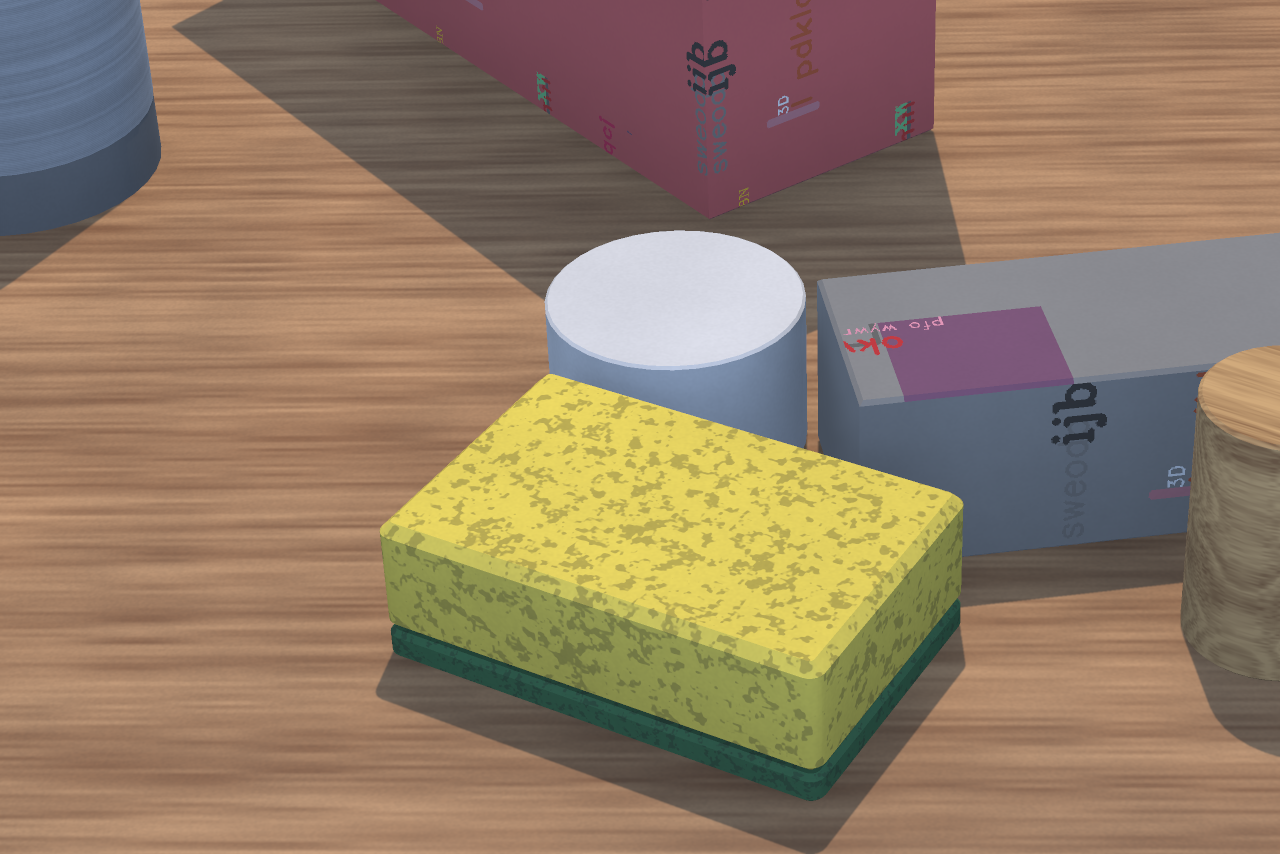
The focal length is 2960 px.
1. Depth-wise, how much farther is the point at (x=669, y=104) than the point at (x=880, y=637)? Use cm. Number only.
15.0
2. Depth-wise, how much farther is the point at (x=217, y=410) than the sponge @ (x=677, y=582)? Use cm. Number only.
10.1
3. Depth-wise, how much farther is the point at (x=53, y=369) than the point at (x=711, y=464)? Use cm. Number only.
8.8
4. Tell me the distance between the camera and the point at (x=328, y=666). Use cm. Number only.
52.7
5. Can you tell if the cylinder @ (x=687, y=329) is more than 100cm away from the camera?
No.
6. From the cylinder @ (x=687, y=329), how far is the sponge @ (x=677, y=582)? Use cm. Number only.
7.4
